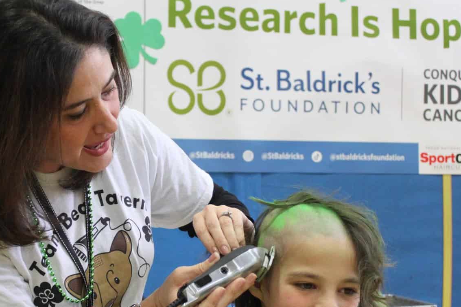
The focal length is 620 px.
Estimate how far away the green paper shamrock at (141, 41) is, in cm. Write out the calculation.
Edges: (134, 11), (151, 63)
Actual size ≈ 23.2 cm
Size in pixels = √((151 - 134)² + (63 - 11)²) = 55 px
Depth = focal length · actual size / size in pixels = 620 · 23.2 / 55 = 261.5 cm
